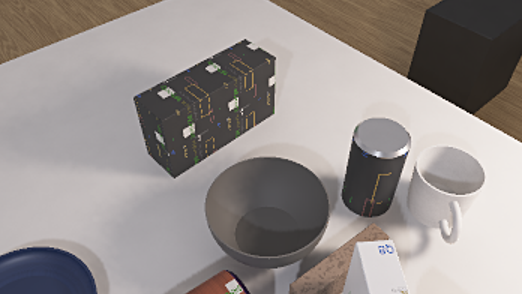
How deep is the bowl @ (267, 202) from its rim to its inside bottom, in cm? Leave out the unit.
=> 6.2
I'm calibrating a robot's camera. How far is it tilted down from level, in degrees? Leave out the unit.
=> 46
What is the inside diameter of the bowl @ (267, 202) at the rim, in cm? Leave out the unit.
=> 14.0
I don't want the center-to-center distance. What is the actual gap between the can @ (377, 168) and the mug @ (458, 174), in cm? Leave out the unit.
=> 1.6
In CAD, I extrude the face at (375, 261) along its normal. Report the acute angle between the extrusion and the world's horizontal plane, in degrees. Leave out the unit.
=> 90
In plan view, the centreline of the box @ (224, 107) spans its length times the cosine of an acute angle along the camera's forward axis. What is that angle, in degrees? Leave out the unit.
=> 47
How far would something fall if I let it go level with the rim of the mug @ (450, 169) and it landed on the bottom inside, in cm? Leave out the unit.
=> 6.6
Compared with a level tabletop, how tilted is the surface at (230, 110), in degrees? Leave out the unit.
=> 90
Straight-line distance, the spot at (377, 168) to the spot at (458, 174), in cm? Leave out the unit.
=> 14.6
